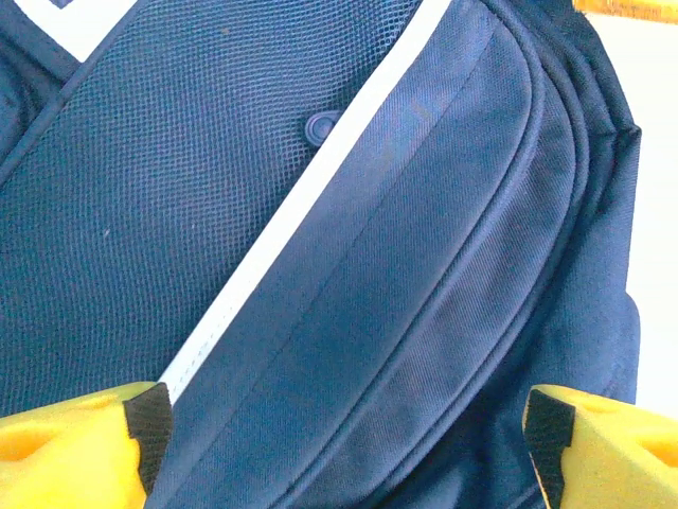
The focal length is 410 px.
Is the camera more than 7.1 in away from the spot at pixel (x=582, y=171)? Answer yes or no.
no
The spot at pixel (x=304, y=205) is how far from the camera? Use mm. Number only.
139
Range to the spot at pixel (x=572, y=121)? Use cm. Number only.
14.4
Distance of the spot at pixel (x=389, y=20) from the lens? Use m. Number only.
0.144
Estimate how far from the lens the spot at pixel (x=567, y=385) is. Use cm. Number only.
13.4
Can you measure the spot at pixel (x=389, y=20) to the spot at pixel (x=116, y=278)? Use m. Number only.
0.129
